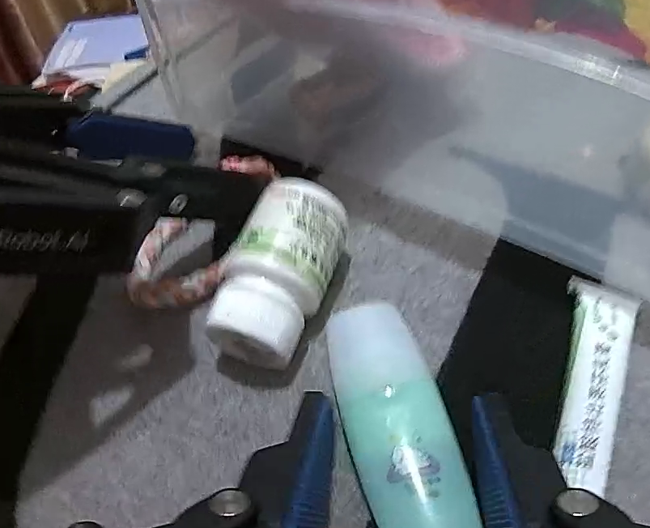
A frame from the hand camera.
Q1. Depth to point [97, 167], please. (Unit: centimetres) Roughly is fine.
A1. 12 cm.

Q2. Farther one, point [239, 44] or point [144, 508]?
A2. Point [239, 44].

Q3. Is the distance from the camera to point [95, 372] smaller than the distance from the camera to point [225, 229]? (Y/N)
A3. Y.

